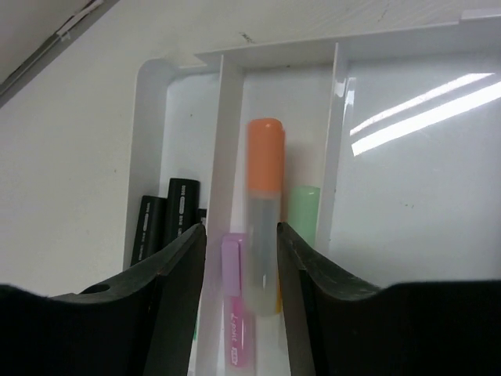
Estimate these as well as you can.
Tell me which way, left or right, the TCP should go for the orange cap.
a) right
b) left
a) right
How far does the hand have to reach forward to get level with the orange cap?
a) 14.3 centimetres
b) 28.8 centimetres
c) 7.1 centimetres
c) 7.1 centimetres
